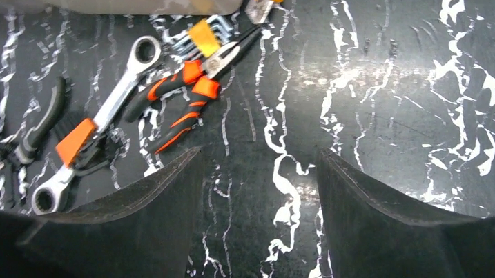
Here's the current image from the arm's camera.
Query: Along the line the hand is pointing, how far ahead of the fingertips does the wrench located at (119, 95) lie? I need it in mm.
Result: Something like 132 mm.
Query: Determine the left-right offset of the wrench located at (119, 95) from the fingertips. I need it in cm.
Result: Roughly 13.8 cm left.
